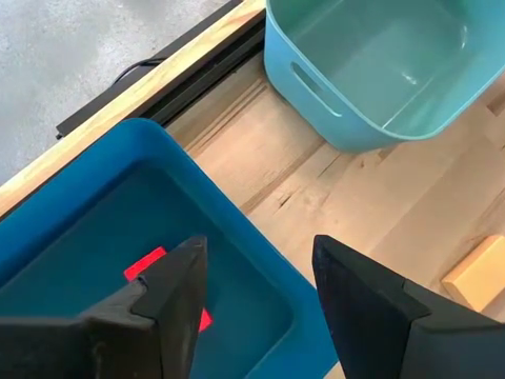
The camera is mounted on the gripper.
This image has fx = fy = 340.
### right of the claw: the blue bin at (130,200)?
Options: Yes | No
No

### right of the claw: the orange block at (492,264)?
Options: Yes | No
Yes

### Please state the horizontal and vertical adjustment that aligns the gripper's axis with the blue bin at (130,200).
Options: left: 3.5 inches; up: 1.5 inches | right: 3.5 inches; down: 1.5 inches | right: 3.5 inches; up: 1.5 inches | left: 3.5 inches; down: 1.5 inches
left: 3.5 inches; down: 1.5 inches

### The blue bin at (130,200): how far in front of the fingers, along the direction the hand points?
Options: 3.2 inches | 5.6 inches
5.6 inches

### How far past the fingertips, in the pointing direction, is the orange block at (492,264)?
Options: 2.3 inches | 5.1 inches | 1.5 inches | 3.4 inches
5.1 inches

